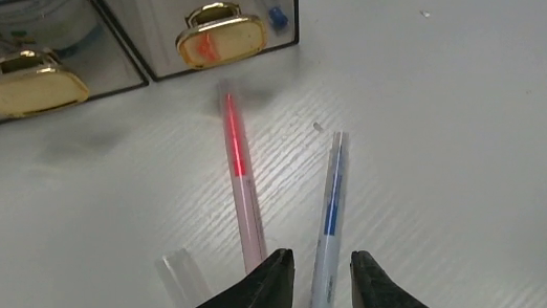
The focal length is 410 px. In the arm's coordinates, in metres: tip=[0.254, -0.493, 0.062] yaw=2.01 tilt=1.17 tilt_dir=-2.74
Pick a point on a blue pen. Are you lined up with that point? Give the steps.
Blue pen: pixel (327, 257)
Spot straight below the gripper: (316, 275)
Gap right in the picture ≈ 0.005 m
Gap up in the picture ≈ 0.008 m
Picture right, in the arm's axes = (cos(yaw), sin(yaw)) = (cos(2.01), sin(2.01)) = (-0.425, 0.905)
Picture up, in the arm's axes = (-sin(yaw), cos(yaw)) = (-0.905, -0.425)
Move = gap right · picture right + gap up · picture up = 0.005 · (-0.425, 0.905) + 0.008 · (-0.905, -0.425) = (-0.009, 0.001) m
Goal = tip + move = (0.254, -0.493) + (-0.009, 0.001) = (0.245, -0.492) m
Length of the move = √((-0.009)² + 0.001²) = 0.009 m
Lined up (within 0.02 m)? 0.009 < 0.02, so yes
